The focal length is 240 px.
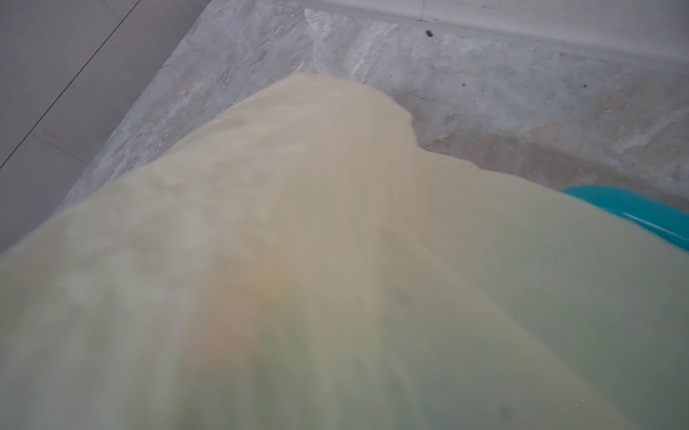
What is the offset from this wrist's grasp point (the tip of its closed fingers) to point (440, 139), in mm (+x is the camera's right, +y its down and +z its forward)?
(115, -139, 162)

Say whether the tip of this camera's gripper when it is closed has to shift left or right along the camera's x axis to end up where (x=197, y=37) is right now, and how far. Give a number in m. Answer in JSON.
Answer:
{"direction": "left", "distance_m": 0.228}

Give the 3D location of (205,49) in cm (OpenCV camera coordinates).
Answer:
(-20.8, -27.4, 39.3)

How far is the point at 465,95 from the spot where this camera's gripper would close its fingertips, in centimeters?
29.3

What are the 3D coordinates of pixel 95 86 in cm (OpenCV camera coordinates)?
(-38.7, -21.9, 39.3)

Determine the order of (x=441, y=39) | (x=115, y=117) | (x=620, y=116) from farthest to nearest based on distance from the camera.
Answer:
(x=115, y=117)
(x=441, y=39)
(x=620, y=116)

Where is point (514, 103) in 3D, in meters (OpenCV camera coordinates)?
(0.188, -0.122, 0.250)

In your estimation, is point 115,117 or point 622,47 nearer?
point 622,47

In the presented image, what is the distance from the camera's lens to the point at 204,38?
0.40m

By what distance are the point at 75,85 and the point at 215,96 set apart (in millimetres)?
229

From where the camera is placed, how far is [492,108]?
254 millimetres

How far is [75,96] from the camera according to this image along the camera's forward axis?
0.38 m

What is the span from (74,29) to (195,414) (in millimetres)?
541

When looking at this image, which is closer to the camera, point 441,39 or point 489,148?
point 489,148

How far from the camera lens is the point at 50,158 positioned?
0.38 meters

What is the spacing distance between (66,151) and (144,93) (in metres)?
0.15

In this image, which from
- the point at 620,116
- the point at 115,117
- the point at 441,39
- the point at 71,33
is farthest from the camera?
the point at 115,117

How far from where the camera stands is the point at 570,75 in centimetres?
24.5

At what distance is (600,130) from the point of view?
225 millimetres

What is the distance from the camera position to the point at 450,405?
0.07 meters

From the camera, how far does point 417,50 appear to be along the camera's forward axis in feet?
0.97

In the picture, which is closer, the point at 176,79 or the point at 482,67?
the point at 482,67

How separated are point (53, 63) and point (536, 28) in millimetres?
634

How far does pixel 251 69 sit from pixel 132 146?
209 millimetres

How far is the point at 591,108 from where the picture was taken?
0.23 meters

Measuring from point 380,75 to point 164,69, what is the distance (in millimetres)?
360
